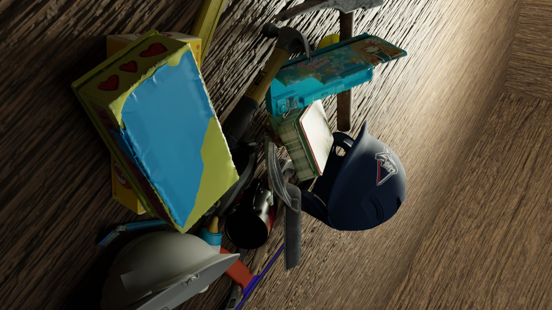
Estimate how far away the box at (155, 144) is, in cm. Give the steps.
Opposite edges: (120, 50), (213, 205)
True size ~ 21.8 cm
Apparent size = sqrt((213 - 120)**2 + (205 - 50)**2) = 181 px
Focal length ~ 450 px
Depth = focal length * true size / apparent size = 450 * 21.8 / 181 = 54.2 cm
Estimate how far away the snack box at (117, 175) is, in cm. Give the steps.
Opposite edges: (133, 33), (140, 215)
True size ~ 24.8 cm
Apparent size = sqrt((140 - 133)**2 + (215 - 33)**2) = 182 px
Depth = focal length * true size / apparent size = 450 * 24.8 / 182 = 61.3 cm
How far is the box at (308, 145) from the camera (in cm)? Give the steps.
Opposite edges: (295, 109), (321, 175)
True size ~ 13.8 cm
Apparent size = sqrt((321 - 295)**2 + (175 - 109)**2) = 71 px
Depth = focal length * true size / apparent size = 450 * 13.8 / 71 = 87.5 cm
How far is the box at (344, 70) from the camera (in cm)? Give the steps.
Opposite edges: (266, 107), (406, 52)
True size ~ 26.6 cm
Apparent size = sqrt((406 - 266)**2 + (107 - 52)**2) = 150 px
Depth = focal length * true size / apparent size = 450 * 26.6 / 150 = 79.8 cm
